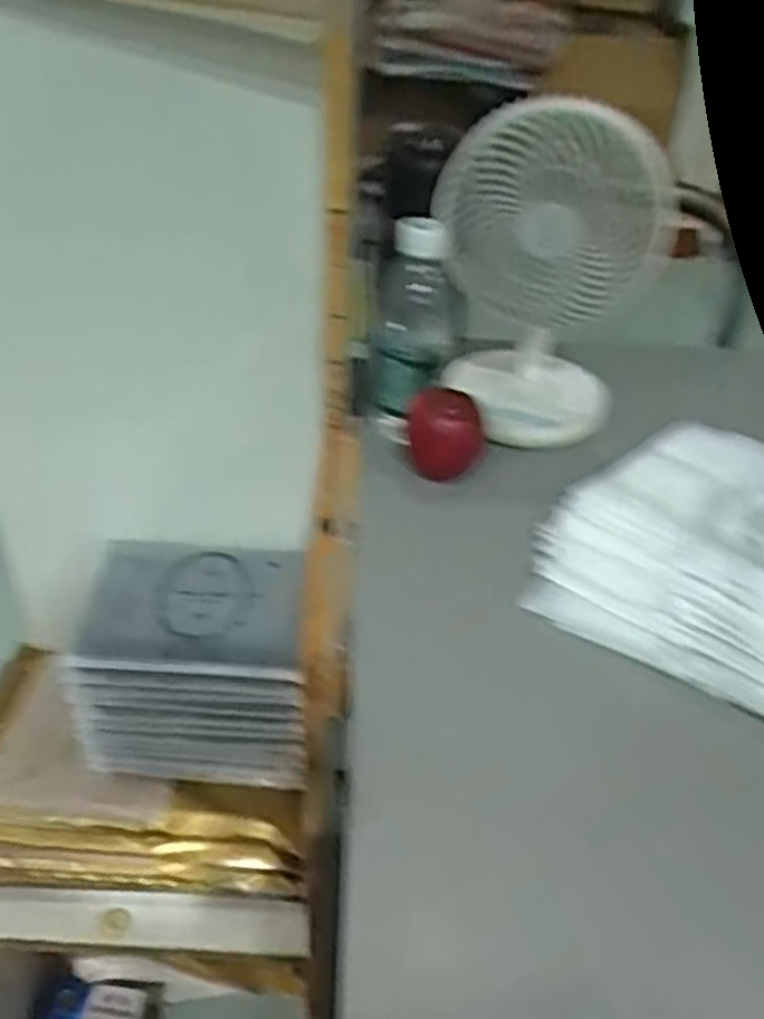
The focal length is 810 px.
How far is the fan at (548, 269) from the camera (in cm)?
63.0
